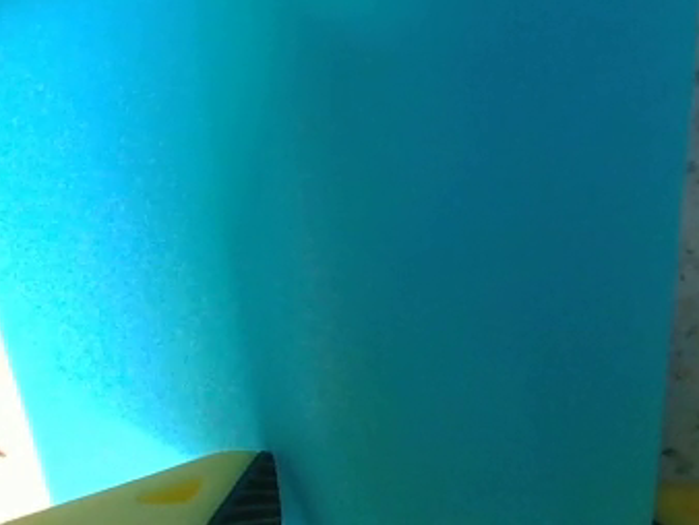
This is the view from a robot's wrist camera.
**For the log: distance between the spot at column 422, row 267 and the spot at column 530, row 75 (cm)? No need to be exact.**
2

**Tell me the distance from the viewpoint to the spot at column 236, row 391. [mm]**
97

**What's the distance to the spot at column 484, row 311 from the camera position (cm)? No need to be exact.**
8

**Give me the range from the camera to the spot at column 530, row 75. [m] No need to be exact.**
0.06

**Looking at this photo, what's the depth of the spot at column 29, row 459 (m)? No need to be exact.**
0.12

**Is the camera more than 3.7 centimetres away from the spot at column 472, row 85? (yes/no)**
Yes.

